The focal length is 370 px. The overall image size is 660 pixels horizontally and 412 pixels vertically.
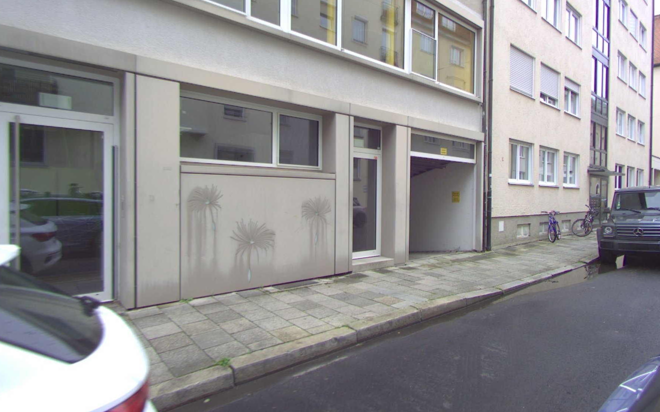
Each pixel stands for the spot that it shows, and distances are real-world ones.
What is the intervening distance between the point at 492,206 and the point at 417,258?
3009 mm

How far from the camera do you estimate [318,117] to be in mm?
6861

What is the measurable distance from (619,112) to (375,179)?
18654mm

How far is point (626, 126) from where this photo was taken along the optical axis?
64.2 feet

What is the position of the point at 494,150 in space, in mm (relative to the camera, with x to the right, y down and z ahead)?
(4680, -1530, 10507)

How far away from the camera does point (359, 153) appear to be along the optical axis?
7.59 m

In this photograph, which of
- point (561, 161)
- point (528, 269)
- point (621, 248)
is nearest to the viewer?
point (528, 269)

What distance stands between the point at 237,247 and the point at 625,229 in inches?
360

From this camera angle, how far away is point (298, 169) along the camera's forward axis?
6622mm

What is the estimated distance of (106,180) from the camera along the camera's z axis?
476cm

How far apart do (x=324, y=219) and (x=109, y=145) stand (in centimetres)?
338

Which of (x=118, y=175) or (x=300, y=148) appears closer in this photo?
(x=118, y=175)

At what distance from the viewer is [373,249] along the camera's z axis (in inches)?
311

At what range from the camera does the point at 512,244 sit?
11.2 m

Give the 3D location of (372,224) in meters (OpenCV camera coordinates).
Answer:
(0.94, 0.38, 8.12)

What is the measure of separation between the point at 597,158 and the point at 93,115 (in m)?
19.0

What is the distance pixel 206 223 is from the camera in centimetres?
518

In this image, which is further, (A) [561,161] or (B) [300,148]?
(A) [561,161]

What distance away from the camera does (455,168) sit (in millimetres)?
10575

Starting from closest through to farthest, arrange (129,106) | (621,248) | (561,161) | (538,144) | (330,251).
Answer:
(129,106) < (330,251) < (621,248) < (538,144) < (561,161)

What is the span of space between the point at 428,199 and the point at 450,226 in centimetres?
107

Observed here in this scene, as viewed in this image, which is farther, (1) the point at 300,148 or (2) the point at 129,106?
(1) the point at 300,148

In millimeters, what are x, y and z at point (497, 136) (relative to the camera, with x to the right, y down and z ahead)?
(4785, -1907, 10567)
